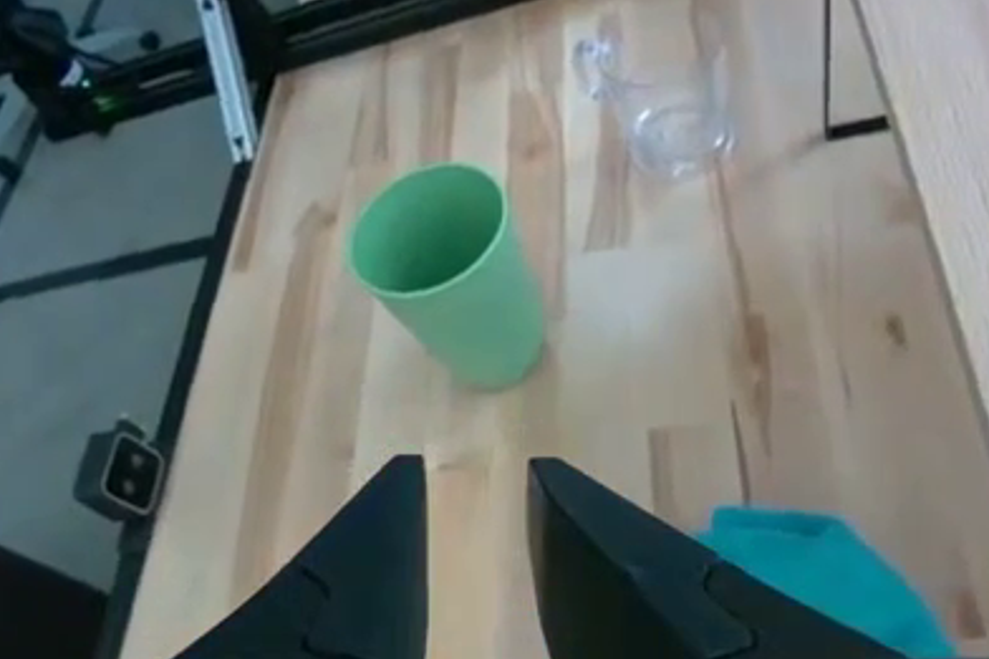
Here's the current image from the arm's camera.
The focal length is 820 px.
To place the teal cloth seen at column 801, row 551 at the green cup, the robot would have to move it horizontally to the left in the image.
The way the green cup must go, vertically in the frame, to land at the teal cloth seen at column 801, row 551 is down.
